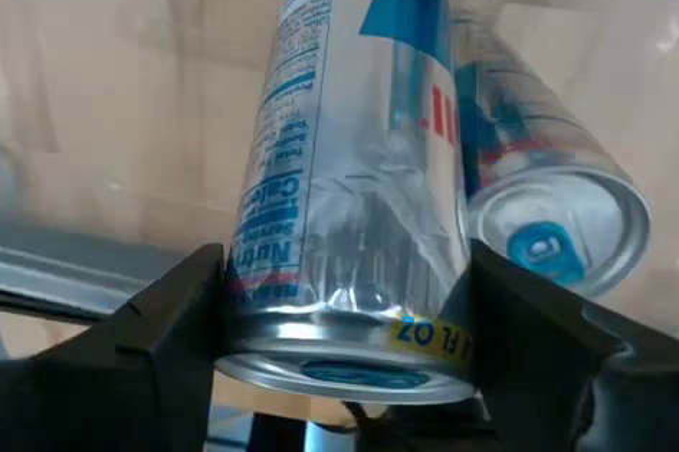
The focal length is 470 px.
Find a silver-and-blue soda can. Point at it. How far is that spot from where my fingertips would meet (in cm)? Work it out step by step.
Where the fingertips would meet: at (340, 270), depth ~ 10.9 cm
Silver-and-blue soda can: at (348, 330), depth ~ 7.5 cm
Ahead = object depth - fingertip depth = 7.5 - 10.9 = -3.4 cm
Right of the fingertips ~ -0.2 cm
Down from the fingertips ~ 0.4 cm
Straight-line distance = sqrt(ahead**2 + right**2 + down**2) = sqrt((-3.4)**2 + (-0.2)**2 + 0.4**2) = 3.4 cm
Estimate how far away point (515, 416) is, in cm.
8.3
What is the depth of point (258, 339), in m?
0.078
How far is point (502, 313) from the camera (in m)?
0.086
